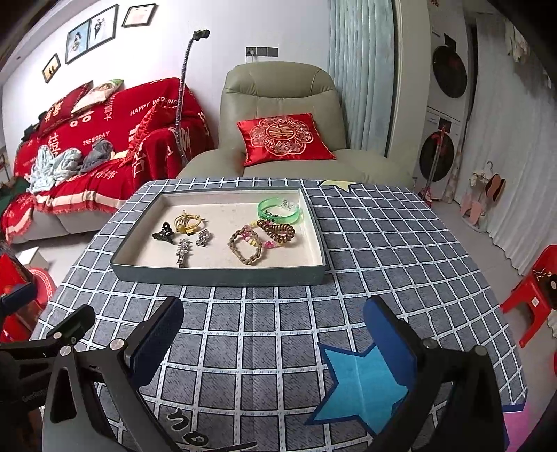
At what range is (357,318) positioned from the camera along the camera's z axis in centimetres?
22.3

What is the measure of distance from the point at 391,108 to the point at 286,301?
1.255 meters

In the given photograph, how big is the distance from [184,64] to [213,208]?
72.8cm

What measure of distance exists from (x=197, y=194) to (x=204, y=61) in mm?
1608

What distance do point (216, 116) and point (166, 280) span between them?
1.650 metres

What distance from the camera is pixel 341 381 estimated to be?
0.543ft

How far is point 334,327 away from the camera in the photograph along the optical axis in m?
0.216

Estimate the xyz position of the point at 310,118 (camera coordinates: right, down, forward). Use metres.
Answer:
(0.215, -0.673, 1.068)

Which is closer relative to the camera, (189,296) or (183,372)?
(183,372)

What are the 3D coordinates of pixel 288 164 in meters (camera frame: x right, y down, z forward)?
(0.066, -0.300, 0.851)

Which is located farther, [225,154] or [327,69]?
[327,69]

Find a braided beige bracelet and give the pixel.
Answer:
[248,245]

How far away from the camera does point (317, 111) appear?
112.3cm

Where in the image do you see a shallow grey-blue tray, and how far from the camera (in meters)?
(223, 276), 0.245 meters

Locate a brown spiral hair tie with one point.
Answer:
[277,231]

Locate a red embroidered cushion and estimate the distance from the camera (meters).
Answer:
(284, 137), 0.931 meters

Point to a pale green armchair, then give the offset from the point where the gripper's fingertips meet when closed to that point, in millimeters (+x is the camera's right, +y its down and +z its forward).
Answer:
(279, 101), offset (37, -859, 977)

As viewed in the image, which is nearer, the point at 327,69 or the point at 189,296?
the point at 189,296

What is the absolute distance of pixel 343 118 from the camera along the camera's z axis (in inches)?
48.91

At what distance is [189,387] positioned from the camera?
0.516 feet

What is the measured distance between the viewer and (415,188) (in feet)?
5.094

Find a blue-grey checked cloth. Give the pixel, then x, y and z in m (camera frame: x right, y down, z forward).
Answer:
(279, 330), at (0.007, 0.100, 0.214)

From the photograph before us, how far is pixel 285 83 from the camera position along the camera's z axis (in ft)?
3.503
